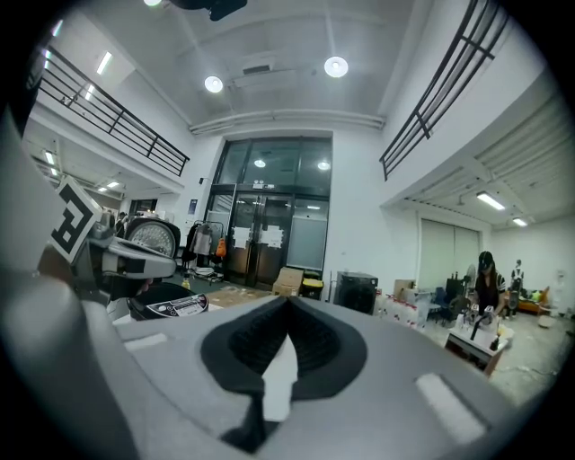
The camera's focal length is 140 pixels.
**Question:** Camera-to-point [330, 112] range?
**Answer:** 2.90 meters

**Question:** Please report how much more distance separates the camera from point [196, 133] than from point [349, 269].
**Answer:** 0.91 meters

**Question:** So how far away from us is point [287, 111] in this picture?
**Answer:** 3.05 meters

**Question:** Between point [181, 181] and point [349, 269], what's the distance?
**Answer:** 5.44 meters

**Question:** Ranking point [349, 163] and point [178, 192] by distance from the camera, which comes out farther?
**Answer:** Point [178, 192]

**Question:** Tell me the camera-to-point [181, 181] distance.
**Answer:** 3.55 meters

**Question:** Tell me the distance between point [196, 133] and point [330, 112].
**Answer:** 4.60 meters

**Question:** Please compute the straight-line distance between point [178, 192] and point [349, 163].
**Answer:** 5.17 meters

